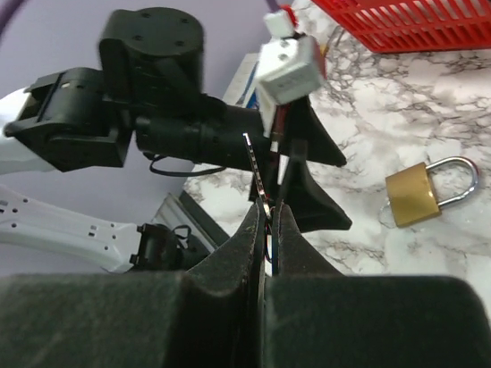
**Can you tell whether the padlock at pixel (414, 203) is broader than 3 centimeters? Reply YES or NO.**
YES

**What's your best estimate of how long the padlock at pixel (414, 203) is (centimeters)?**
9.8 centimeters end to end.

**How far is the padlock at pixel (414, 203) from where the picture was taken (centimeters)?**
Roughly 39.0 centimeters.

